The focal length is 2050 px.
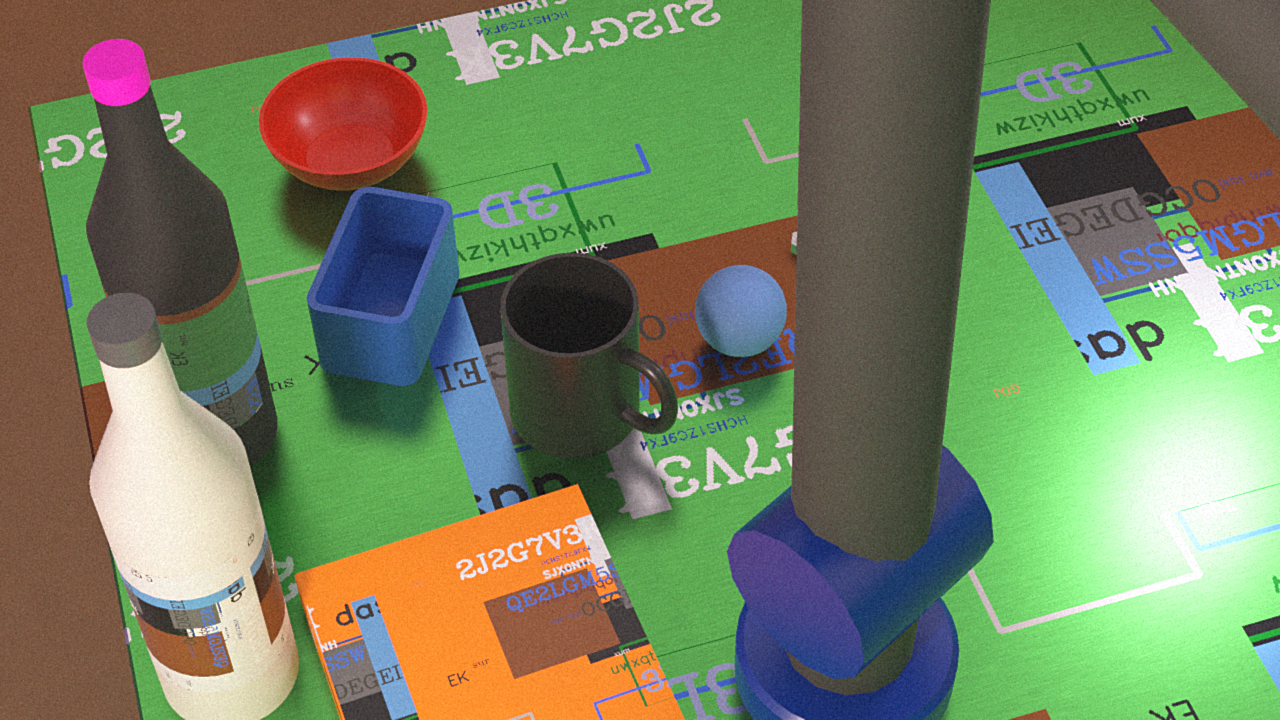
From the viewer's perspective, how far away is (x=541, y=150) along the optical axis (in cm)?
139.5

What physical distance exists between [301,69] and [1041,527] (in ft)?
1.906

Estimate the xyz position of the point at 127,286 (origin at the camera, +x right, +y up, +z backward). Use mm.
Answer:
(-273, 39, -1091)

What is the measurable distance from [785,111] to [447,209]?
0.893 ft

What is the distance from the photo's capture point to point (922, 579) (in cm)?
100.6

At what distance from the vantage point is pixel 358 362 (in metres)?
1.258

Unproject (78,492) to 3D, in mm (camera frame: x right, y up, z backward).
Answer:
(-569, -134, -2074)

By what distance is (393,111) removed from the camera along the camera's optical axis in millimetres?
1397

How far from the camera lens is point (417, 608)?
3.715ft

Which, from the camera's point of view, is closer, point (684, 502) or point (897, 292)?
point (897, 292)

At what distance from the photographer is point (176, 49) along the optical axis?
249.2 cm

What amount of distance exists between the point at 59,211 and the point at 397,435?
30.4 cm

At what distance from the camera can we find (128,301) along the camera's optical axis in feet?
2.995

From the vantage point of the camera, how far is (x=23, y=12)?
2537mm

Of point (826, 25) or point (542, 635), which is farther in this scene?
point (542, 635)

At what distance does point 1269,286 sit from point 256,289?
25.60 inches

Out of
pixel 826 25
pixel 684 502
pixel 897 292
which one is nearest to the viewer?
pixel 826 25
